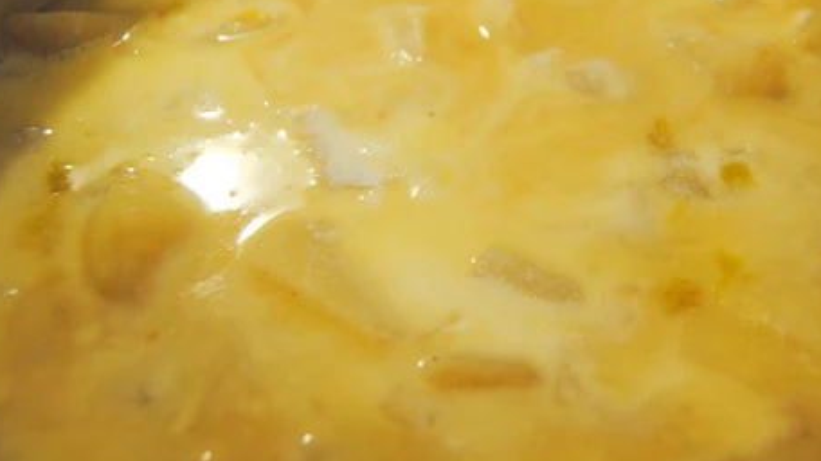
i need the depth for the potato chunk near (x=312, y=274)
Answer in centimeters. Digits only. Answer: 33.6
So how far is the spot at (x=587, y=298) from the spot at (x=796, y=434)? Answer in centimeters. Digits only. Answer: 5.1
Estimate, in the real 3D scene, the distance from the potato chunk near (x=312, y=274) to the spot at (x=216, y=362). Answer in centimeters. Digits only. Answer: 2.7
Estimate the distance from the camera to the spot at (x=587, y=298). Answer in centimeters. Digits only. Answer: 33.6
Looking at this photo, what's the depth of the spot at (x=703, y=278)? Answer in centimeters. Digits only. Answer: 34.0
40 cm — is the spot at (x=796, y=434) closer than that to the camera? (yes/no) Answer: Yes
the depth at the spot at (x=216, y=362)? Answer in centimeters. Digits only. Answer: 32.6
